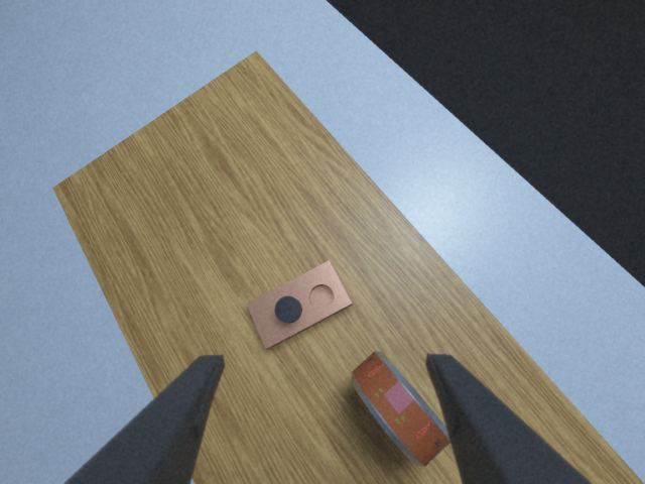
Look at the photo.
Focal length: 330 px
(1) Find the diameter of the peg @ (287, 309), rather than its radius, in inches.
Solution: 1
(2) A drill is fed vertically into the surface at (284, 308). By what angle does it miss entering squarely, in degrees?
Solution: 0
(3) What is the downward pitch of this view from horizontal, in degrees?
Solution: 72
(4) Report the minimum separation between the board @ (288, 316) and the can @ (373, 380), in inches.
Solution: 2
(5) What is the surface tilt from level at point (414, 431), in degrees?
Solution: 16
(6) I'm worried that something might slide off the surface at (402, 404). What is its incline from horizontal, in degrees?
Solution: 7
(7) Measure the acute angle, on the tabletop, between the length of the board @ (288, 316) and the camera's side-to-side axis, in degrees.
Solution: 27
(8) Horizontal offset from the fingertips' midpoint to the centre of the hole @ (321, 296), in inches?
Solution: 2
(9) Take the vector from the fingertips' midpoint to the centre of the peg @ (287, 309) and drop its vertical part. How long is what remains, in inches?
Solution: 3
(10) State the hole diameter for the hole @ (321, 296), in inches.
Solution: 1
